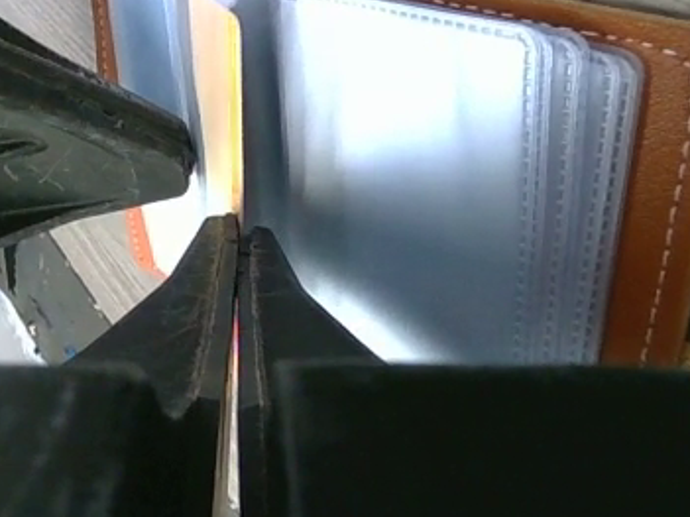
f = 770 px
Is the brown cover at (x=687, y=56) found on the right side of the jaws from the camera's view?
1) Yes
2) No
1
